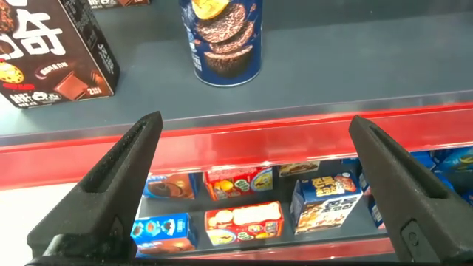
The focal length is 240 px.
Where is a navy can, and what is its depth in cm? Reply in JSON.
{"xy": [222, 21], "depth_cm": 18.1}
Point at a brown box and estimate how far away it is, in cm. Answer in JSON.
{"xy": [60, 67], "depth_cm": 20.0}
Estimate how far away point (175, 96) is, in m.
0.22
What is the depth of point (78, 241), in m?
0.07
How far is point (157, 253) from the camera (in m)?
0.50
